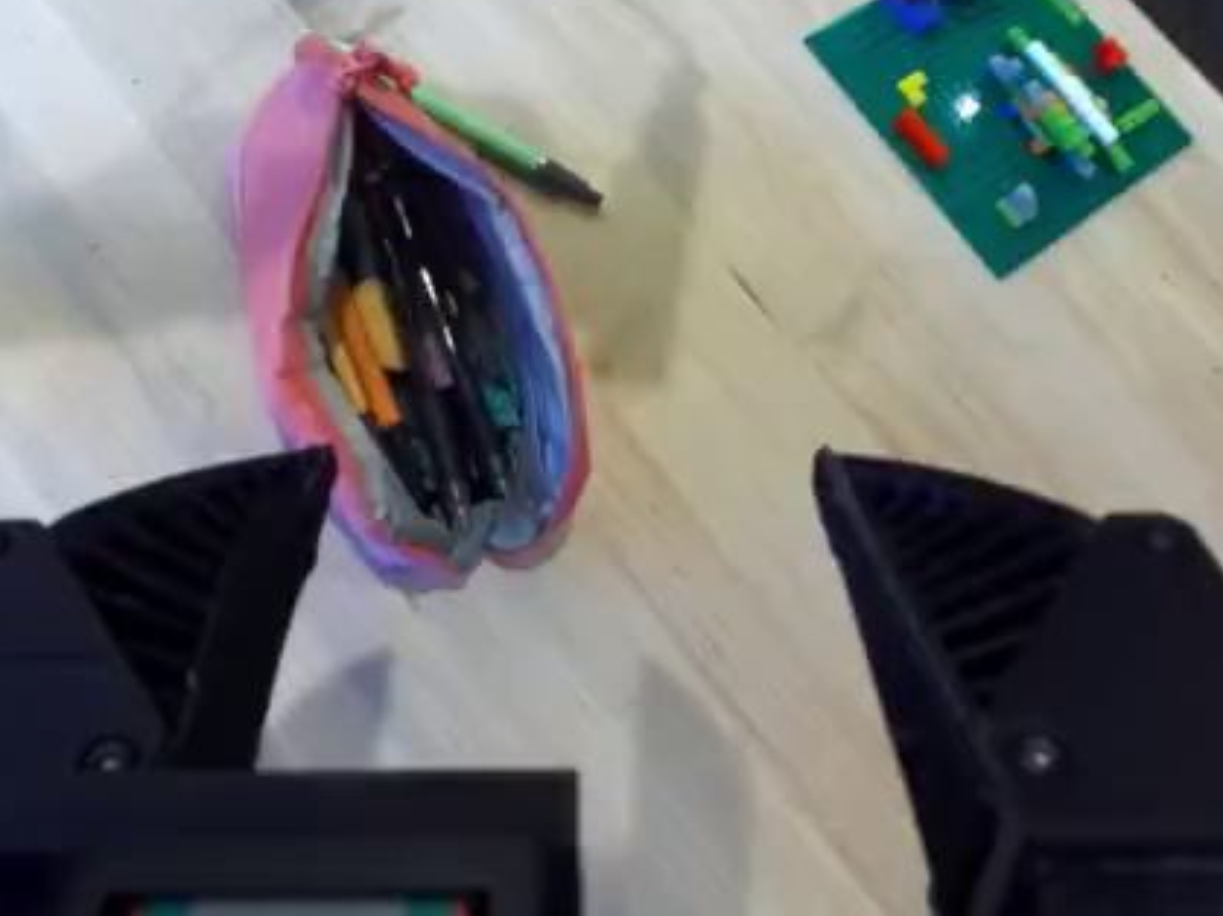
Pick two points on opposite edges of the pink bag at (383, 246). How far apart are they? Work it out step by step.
True size ~ 20.7 cm
Edges: (320, 38), (478, 557)
Apparent size = sqrt((478 - 320)**2 + (557 - 38)**2) = 543 px
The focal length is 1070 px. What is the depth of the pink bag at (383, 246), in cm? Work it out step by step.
Depth = focal length * true size / apparent size = 1070 * 20.7 / 543 = 40.8 cm
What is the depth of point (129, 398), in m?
0.44
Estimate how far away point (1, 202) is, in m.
0.45
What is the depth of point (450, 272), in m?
0.44
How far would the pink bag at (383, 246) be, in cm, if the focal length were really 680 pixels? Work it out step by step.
Depth = focal length * true size / apparent size = 680 * 20.7 / 543 = 25.9 cm
